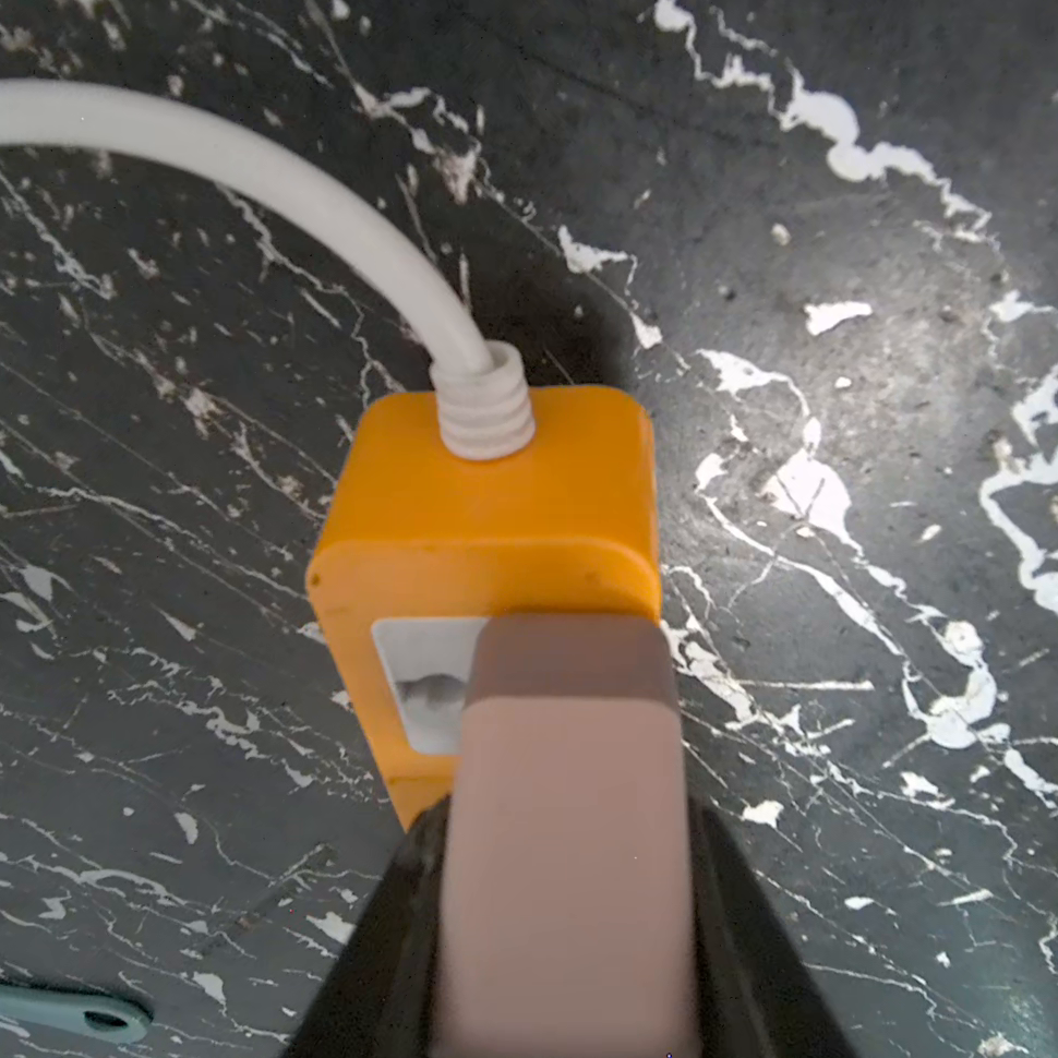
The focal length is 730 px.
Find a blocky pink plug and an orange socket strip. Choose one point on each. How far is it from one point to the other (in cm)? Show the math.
Blocky pink plug: at (572, 841), depth: about 7.8 cm
Orange socket strip: at (484, 503), depth: about 9.9 cm
Gap across the image: about 3.4 cm
Depth gap = 9.9 - 7.8 = 2.1 cm
Straight-line distance = sqrt(gap across the image^2 + depth gap^2) = sqrt(3.4^2 + 2.1^2) = 4.0 cm
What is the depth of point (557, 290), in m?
0.125
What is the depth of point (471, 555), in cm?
9.5
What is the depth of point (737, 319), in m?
0.125
